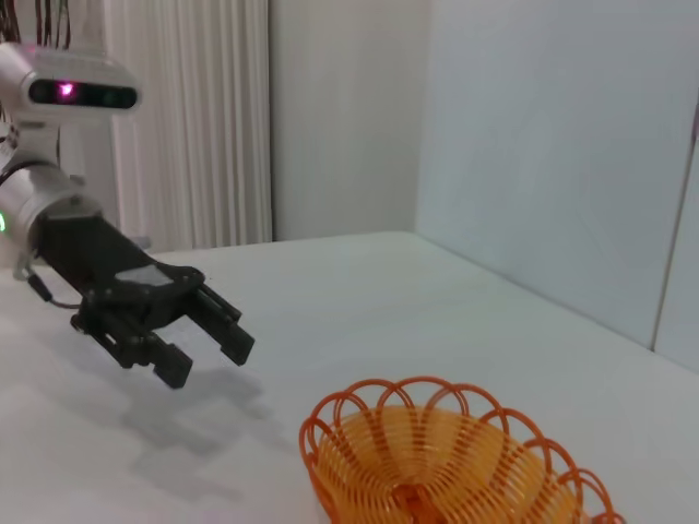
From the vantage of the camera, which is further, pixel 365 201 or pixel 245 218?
pixel 245 218

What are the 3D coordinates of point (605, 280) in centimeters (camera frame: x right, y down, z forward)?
(22.1, 1.5, 59.2)

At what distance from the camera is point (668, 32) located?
513 millimetres

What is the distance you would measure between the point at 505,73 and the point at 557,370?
331 millimetres

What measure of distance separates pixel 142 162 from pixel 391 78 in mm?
782

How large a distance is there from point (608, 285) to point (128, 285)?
0.41m

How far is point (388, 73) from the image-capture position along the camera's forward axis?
1141mm

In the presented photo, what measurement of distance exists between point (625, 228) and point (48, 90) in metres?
0.45

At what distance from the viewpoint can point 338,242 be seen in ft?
2.79

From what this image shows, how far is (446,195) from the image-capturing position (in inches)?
32.06

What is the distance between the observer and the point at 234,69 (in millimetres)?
1650

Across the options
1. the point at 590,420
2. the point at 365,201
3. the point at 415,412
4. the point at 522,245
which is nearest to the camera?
the point at 415,412

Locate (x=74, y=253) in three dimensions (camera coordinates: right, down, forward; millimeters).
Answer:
(-169, -6, 400)

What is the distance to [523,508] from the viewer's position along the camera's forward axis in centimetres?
32.6

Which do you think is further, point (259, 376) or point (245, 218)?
point (245, 218)

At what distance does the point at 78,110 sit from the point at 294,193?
124.4cm

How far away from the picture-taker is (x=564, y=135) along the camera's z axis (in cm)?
62.2

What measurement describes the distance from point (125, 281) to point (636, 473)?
31.6 cm

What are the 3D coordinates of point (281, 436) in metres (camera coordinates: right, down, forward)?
(-0.047, 0.109, 0.417)

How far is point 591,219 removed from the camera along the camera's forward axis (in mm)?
600

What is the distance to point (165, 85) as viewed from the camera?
5.245 feet

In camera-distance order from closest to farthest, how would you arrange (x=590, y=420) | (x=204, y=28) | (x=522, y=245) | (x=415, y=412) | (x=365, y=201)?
(x=415, y=412)
(x=590, y=420)
(x=522, y=245)
(x=365, y=201)
(x=204, y=28)

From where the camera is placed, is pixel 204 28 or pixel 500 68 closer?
pixel 500 68
